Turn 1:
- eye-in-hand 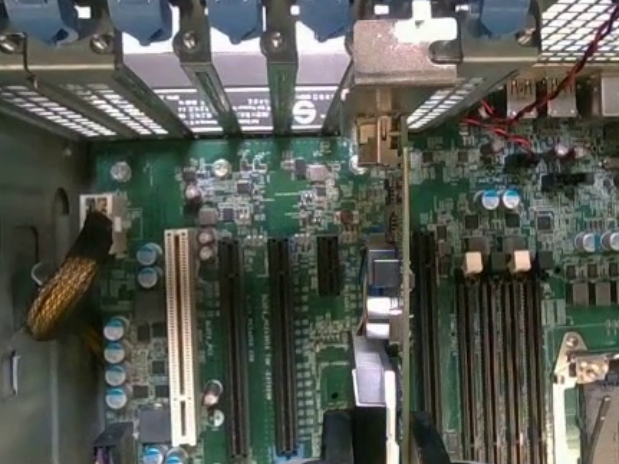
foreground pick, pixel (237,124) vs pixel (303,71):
pixel (303,71)
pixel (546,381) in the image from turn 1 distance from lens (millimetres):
247
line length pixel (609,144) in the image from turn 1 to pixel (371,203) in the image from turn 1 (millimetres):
114
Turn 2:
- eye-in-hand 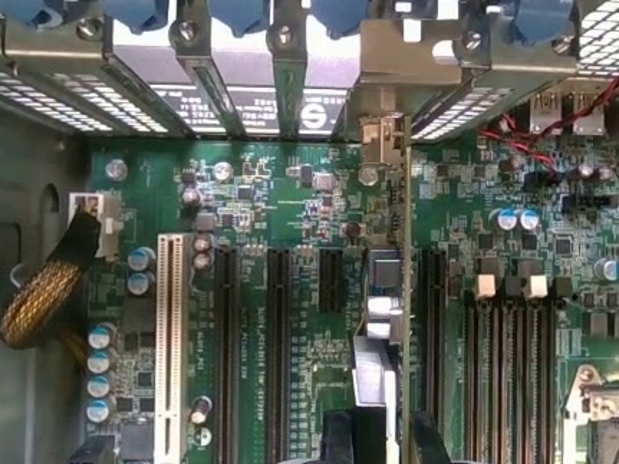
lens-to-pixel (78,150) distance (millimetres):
224
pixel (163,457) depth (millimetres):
215
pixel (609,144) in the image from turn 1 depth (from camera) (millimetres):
250
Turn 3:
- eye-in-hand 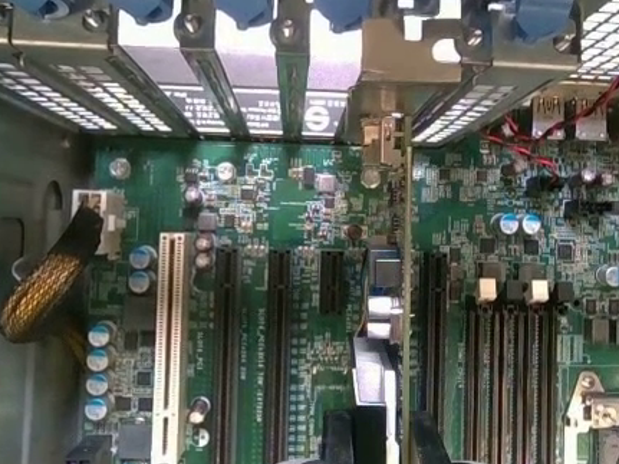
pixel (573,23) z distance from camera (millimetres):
121
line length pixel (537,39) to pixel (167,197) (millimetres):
156
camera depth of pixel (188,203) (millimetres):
229
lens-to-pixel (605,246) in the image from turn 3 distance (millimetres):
233
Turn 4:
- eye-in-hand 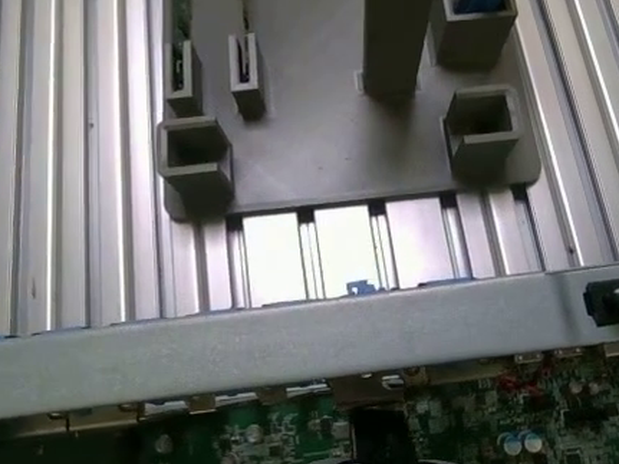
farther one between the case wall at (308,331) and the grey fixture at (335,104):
grey fixture
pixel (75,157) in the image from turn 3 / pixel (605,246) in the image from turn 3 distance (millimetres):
220
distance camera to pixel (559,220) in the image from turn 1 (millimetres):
249
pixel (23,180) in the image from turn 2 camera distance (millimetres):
189
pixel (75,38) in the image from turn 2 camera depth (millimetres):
116
